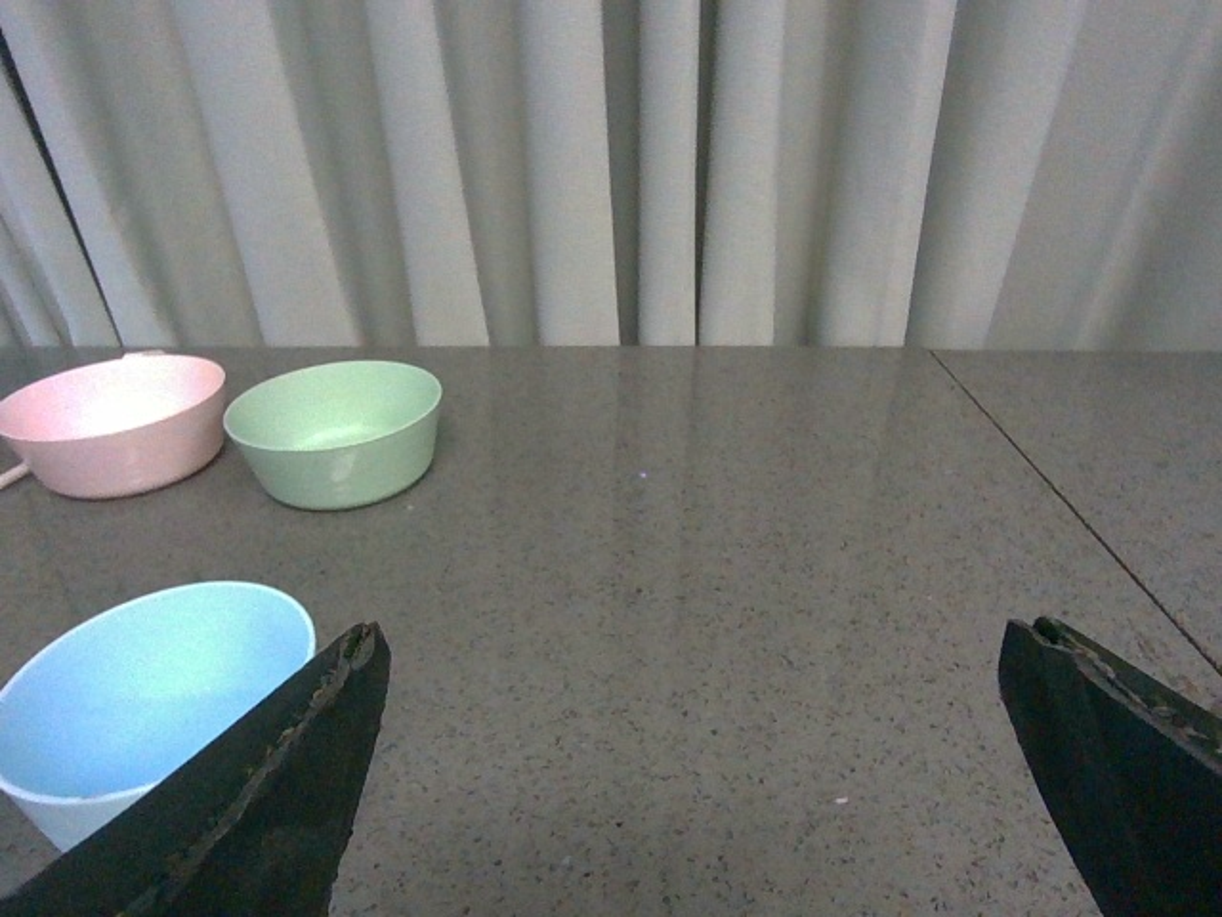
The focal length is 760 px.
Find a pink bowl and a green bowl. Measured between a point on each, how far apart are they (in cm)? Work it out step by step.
Pink bowl: pixel (155, 438), depth ≈ 41.3 cm
Green bowl: pixel (312, 434), depth ≈ 47.8 cm
Offset across the image ≈ 6.1 cm
Depth offset = 47.8 − 41.3 = 6.5 cm
Distance = √(offset across the image² + depth offset²) = √(6.1² + 6.5²) = 8.9 cm
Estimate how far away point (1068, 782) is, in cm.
8.7
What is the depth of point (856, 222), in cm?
58.2
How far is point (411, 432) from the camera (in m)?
0.41
